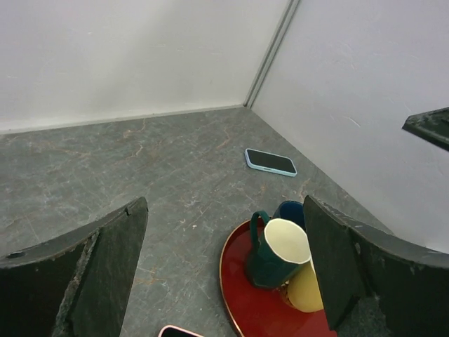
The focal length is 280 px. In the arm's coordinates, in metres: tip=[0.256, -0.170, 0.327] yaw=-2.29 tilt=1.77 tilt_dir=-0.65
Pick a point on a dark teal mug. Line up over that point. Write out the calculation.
Dark teal mug: pixel (279, 253)
Spot straight below the gripper: below the picture
Error right in the picture ≈ 0.149 m
Error up in the picture ≈ 0.136 m
Picture right, in the arm's axes = (cos(yaw), sin(yaw)) = (cos(-2.29), sin(-2.29)) = (-0.659, -0.752)
Picture up, in the arm's axes = (-sin(yaw), cos(yaw)) = (0.752, -0.659)
Move = error right × picture right + error up × picture up = 0.149 × (-0.659, -0.752) + 0.136 × (0.752, -0.659) = (0.004, -0.202) m
New position = tip + move = (0.256, -0.170) + (0.004, -0.202) = (0.260, -0.372) m
Distance to move = √(0.004² + (-0.202)²) = 0.202 m
Lined up to begin with (within 0.02 m)? 0.202 ≥ 0.02, so no
